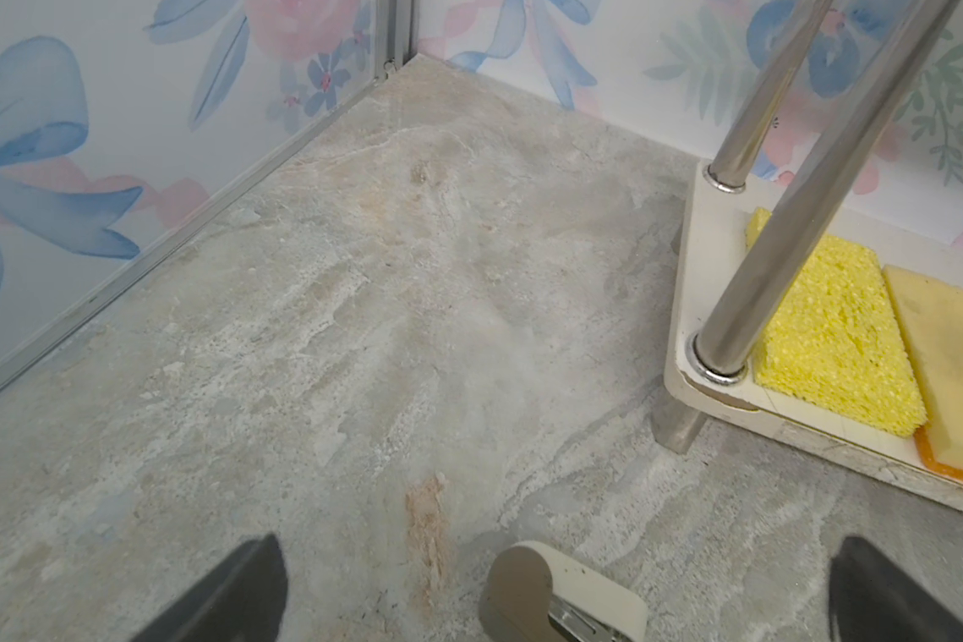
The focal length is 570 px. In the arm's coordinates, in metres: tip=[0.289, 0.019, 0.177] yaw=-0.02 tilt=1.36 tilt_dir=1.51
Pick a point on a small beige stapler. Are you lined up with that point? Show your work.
Small beige stapler: at (560, 619)
Where the gripper would land if lowered vertically: below the image
Gap right in the image ~ 0.035 m
Gap up in the image ~ 0.044 m
Image right, in the arm's axes = (cos(yaw), sin(yaw)) = (cos(-0.02), sin(-0.02)) = (1.000, -0.020)
Image up, in the arm's axes = (-sin(yaw), cos(yaw)) = (0.020, 1.000)
Move = gap right * image right + gap up * image up = 0.035 * (1.000, -0.020) + 0.044 * (0.020, 1.000) = (0.036, 0.043) m
Target = tip + move = (0.289, 0.019) + (0.036, 0.043) = (0.325, 0.062) m
Length of the move = sqrt(0.036**2 + 0.043**2) = 0.056 m
Lined up (within 0.02 m)? 0.056 >= 0.02, so no
